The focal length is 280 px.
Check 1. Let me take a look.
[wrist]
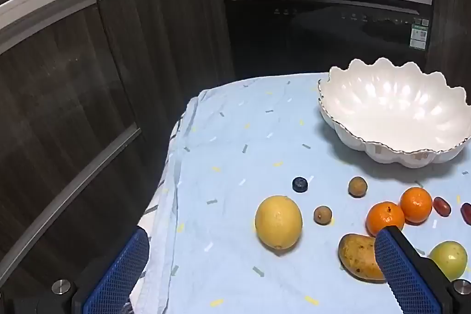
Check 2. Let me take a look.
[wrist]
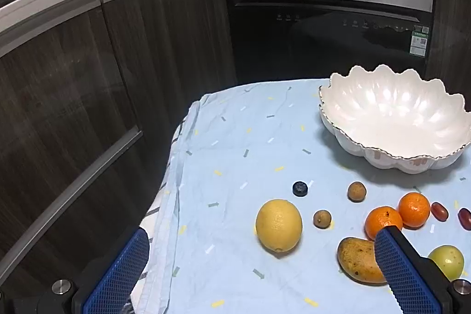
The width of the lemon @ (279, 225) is 52 mm.
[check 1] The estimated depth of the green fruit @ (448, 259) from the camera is 232 mm.
